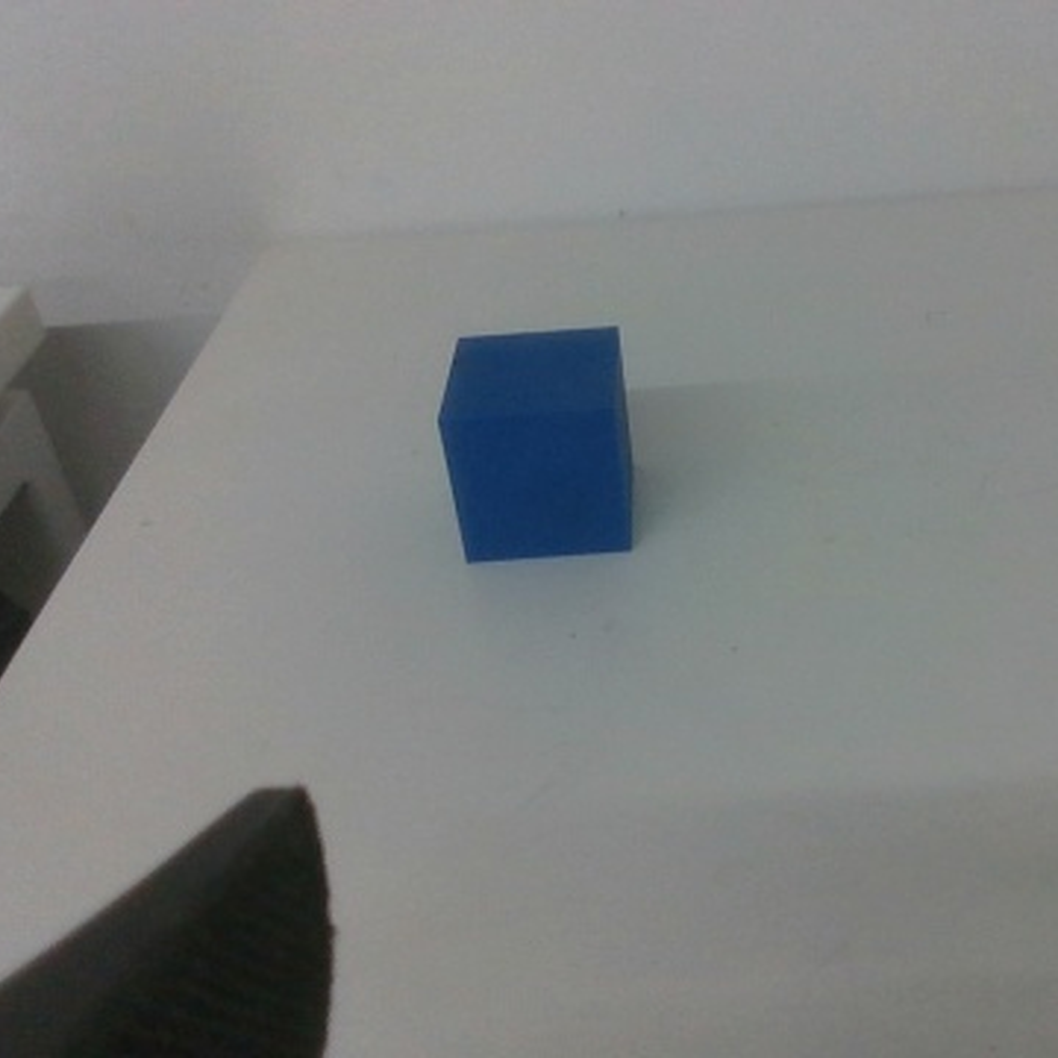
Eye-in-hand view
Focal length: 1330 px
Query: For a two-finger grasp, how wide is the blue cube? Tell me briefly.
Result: Something like 5.3 cm.
